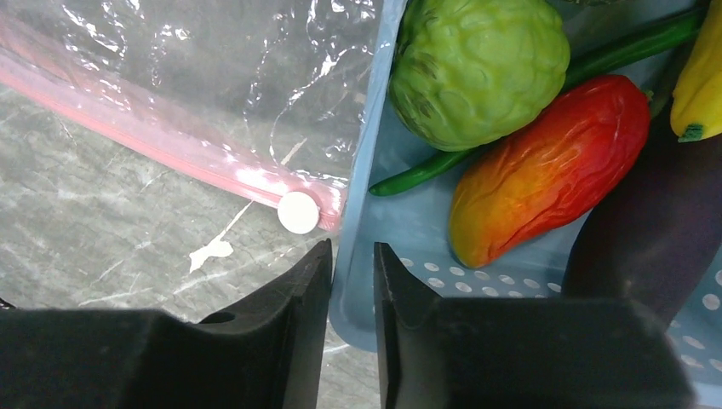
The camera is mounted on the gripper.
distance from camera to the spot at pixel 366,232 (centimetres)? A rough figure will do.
approx. 22 centimetres

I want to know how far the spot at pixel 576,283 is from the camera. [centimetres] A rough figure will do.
approx. 17 centimetres

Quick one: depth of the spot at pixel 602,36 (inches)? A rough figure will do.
approx. 7 inches

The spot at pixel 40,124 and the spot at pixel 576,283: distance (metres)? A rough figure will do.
approx. 0.30 metres

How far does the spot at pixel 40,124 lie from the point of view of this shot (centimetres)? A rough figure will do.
approx. 21 centimetres

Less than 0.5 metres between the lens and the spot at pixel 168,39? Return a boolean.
true

